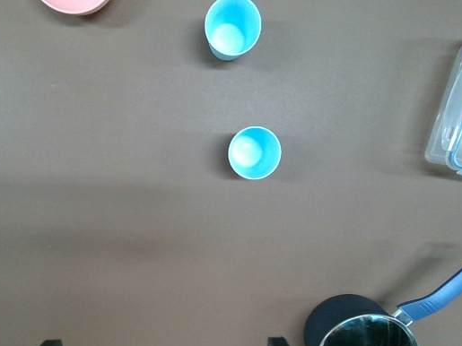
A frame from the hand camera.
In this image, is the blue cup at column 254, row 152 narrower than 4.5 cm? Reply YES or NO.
NO.
